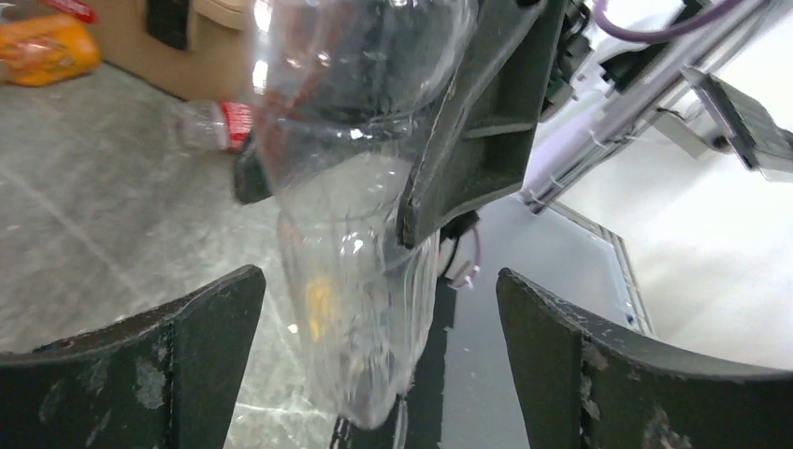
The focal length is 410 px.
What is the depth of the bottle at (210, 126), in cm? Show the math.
Actual size ≈ 6.2 cm
Edges: (208, 149), (213, 101)
Size in pixels = √((213 − 208)² + (149 − 101)²) = 48 px
Depth = focal length × actual size / size in pixels = 410 × 6.2 / 48 = 53.0 cm
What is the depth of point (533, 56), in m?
0.137
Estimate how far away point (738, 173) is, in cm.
93.3
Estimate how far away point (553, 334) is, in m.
0.096
